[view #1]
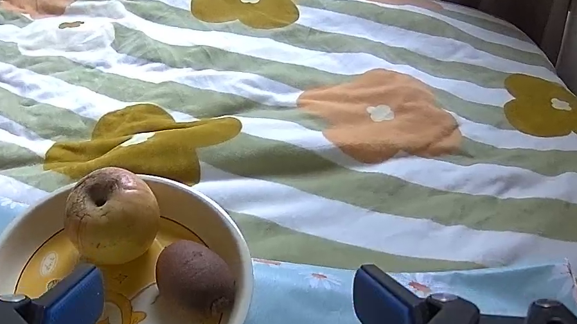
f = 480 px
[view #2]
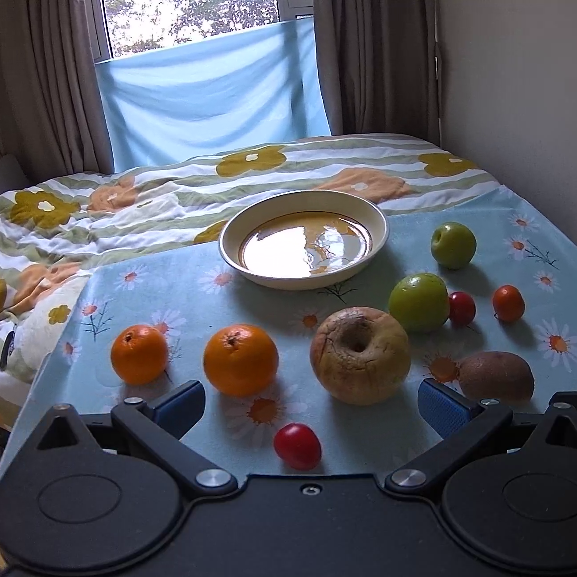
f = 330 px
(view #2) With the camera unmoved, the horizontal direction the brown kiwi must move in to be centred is left.
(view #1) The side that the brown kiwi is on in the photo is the left.
